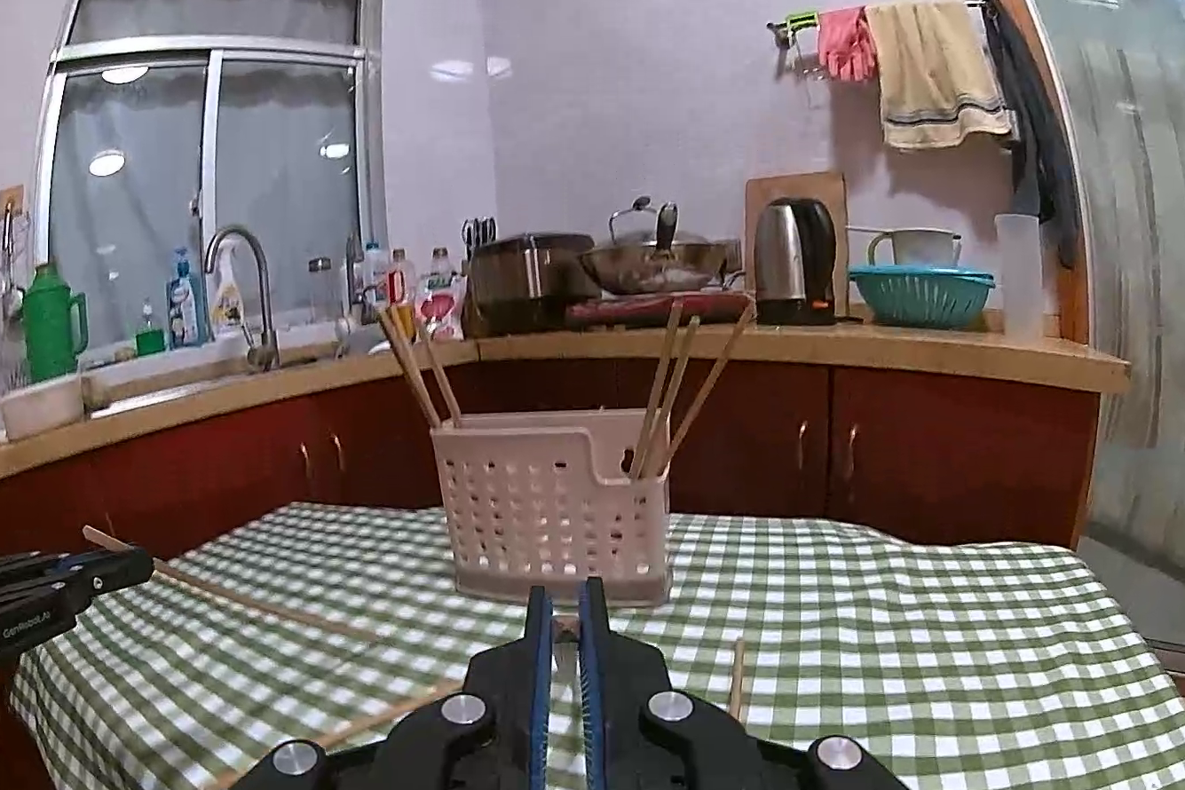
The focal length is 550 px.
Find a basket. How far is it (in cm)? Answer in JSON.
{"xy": [542, 505], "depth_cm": 41.5}
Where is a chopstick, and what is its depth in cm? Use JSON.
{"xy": [350, 730], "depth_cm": 28.9}
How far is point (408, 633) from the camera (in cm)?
40.8
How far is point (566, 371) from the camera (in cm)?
97.3
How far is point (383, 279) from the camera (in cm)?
138.2
